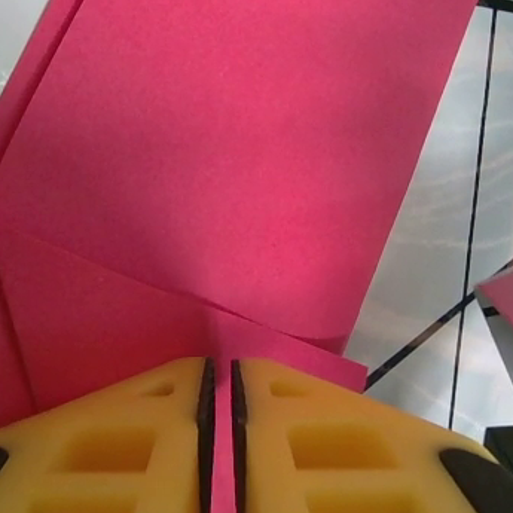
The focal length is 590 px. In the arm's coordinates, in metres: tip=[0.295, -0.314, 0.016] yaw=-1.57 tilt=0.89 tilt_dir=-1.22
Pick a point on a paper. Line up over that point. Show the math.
Paper: pixel (247, 78)
Where the gripper would land: (190, 369)
Offset right in the image ≈ 0.012 m
Offset up in the image ≈ 0.048 m
Image right, in the arm's axes = (cos(yaw), sin(yaw)) = (cos(-1.57), sin(-1.57)) = (0.001, -1.000)
Image up, in the arm's axes = (-sin(yaw), cos(yaw)) = (1.000, 0.001)
Move = offset right · image right + offset up · image up = 0.012 · (0.001, -1.000) + 0.048 · (1.000, 0.001) = (0.048, -0.012) m
Target = tip + move = (0.295, -0.314) + (0.048, -0.012) = (0.343, -0.326) m
Distance to move = √(0.048² + (-0.012)²) = 0.049 m
Lined up before the move (within 0.02 m)? 0.049 ≥ 0.02, so no
